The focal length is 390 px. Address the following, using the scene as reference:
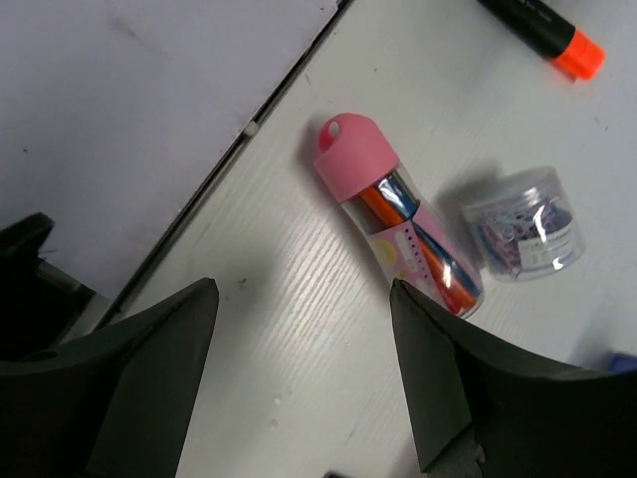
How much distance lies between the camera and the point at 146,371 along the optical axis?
0.091 meters

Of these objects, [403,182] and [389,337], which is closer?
[403,182]

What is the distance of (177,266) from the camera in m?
0.217

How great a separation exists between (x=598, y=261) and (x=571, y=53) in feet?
0.521

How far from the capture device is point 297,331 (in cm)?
23.7

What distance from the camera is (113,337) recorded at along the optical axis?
8.9 cm

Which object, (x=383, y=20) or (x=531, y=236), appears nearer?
(x=531, y=236)

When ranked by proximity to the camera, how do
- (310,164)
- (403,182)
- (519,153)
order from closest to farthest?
1. (403,182)
2. (310,164)
3. (519,153)

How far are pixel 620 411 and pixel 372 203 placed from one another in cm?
17.3

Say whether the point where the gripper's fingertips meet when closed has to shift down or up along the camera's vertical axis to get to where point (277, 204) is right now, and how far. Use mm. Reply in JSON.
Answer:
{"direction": "up", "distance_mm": 40}

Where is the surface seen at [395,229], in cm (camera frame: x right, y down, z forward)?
(4.2, -0.8, 21.2)

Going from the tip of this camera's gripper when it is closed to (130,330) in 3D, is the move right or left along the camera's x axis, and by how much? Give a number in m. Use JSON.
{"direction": "left", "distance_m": 0.039}

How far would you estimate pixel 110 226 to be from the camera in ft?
0.668

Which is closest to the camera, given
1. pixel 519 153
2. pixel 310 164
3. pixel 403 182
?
pixel 403 182

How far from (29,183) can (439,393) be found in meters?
0.212

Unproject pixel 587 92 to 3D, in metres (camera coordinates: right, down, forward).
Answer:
(0.210, -0.119, 0.301)

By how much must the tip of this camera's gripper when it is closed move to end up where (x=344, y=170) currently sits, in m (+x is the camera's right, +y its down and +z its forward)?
(0.020, -0.056, 0.057)

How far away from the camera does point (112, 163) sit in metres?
0.204

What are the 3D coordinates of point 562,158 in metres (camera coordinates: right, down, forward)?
(0.186, -0.066, 0.295)

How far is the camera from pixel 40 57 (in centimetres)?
19.4

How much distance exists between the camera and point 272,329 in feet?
0.762

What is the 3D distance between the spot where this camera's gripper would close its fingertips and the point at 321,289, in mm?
92

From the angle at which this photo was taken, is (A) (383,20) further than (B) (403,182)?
Yes

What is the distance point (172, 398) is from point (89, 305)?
12.4 centimetres

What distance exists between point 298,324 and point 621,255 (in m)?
0.273

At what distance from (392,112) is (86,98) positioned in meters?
0.177

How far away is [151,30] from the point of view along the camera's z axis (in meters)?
0.208
